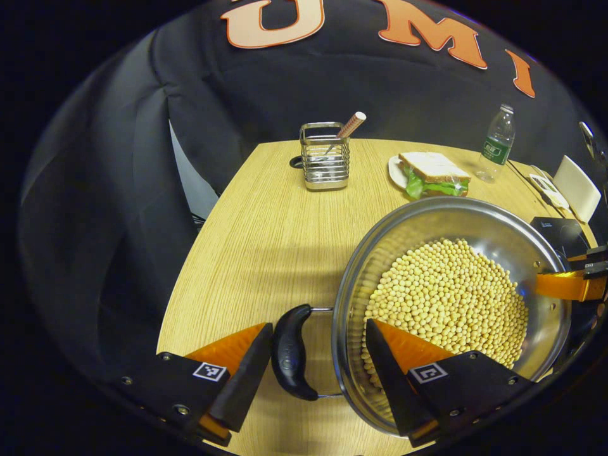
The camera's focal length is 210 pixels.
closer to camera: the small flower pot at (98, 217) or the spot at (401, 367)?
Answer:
Small flower pot not visible
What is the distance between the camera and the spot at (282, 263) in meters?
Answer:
0.219 m
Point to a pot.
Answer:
(451, 253)
